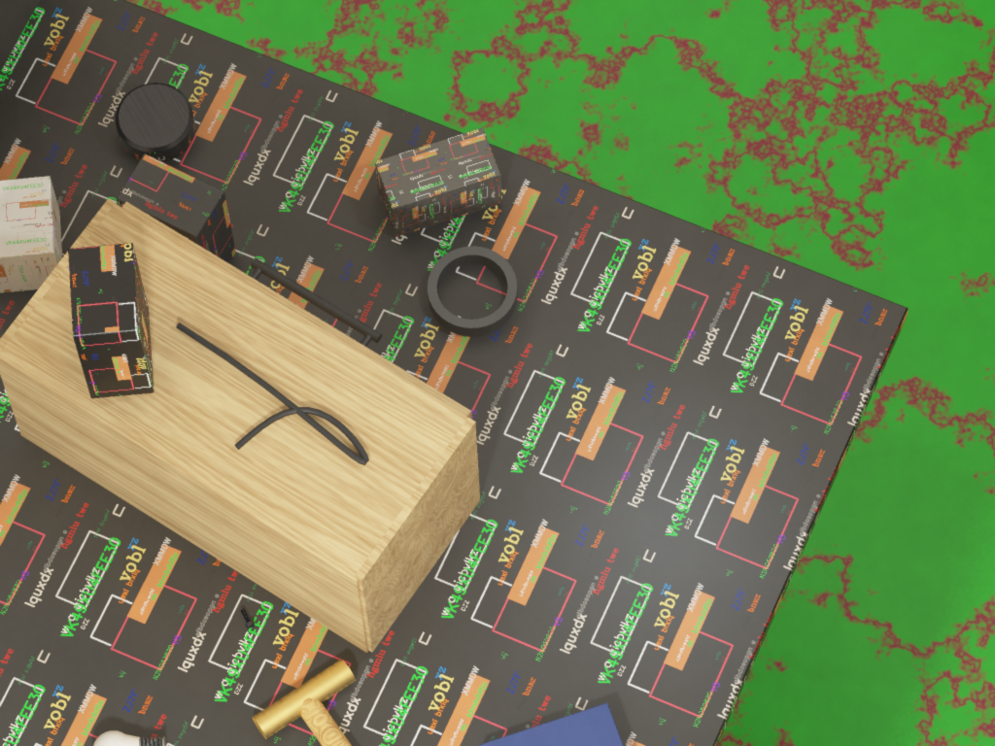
(1) Distance of the hammer at <309, 706> from camera < 2 meters?
Solution: no
(2) How far apart, point to point, are the spot at pixel <739, 225> and the box at <438, 182>? Measure in meters.
Solution: 0.91 meters
(3) What's the camera depth reading for the box at <438, 182>? Measure in meters.
Solution: 4.27 meters
(4) Does the spot at pixel <145, 628> sit beyond the 7 meters mark from the camera?
Solution: no
(5) closer one? the spot at pixel <196, 628> / the spot at pixel <213, 24>
Solution: the spot at pixel <196, 628>
